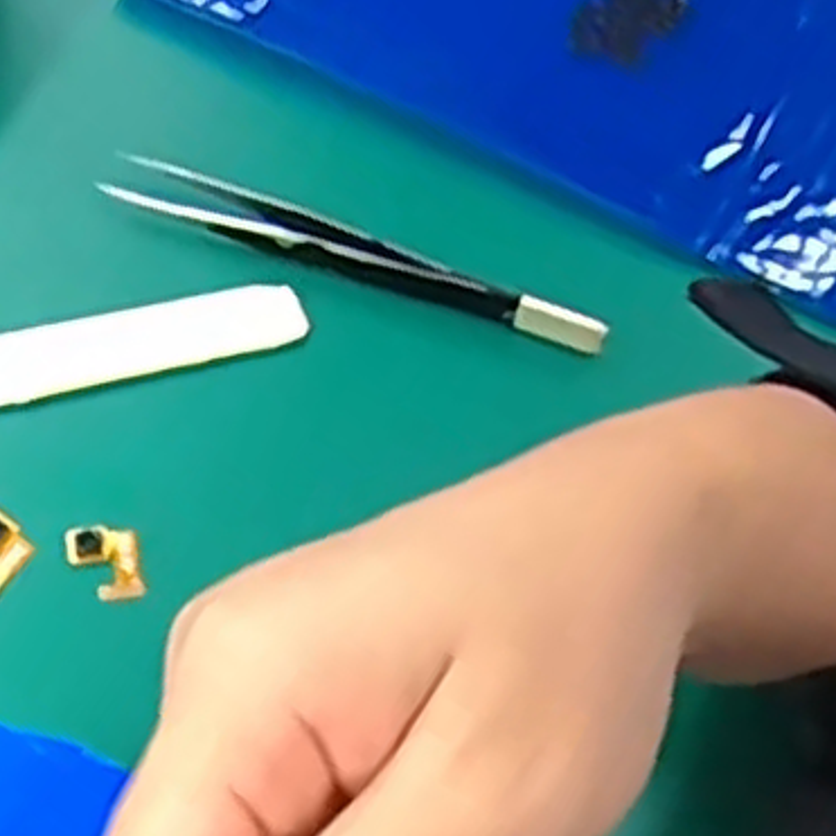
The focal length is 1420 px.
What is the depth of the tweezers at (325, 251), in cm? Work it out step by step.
Edge pixels: (102, 183), (604, 348)
Physical size parallel to the image plane ≈ 13.1 cm
Size in pixels = √((604 − 102)² + (348 − 183)²) = 528 px
Depth = focal length × physical size / size in pixels = 1420 × 13.1 / 528 = 35.2 cm
